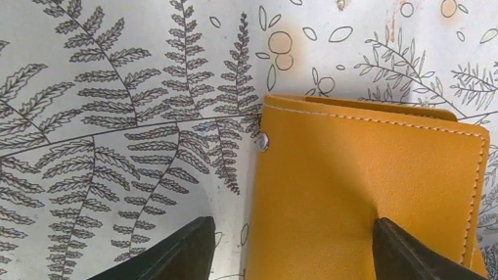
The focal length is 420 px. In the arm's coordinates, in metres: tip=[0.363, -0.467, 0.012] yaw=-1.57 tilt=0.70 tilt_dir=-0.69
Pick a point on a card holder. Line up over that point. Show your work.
Card holder: pixel (351, 217)
Where the gripper would land: (287, 220)
Error right in the image ≈ 0.020 m
Error up in the image ≈ 0.002 m
Image right, in the arm's axes = (cos(yaw), sin(yaw)) = (cos(-1.57), sin(-1.57)) = (0.001, -1.000)
Image up, in the arm's axes = (-sin(yaw), cos(yaw)) = (1.000, 0.001)
Move = error right × image right + error up × image up = 0.020 × (0.001, -1.000) + 0.002 × (1.000, 0.001) = (0.002, -0.020) m
New position = tip + move = (0.363, -0.467) + (0.002, -0.020) = (0.365, -0.487) m
Length of the move = √(0.002² + (-0.020)²) = 0.02010 m
Lined up already (within 0.02 m)? 0.02010 ≥ 0.02, so no
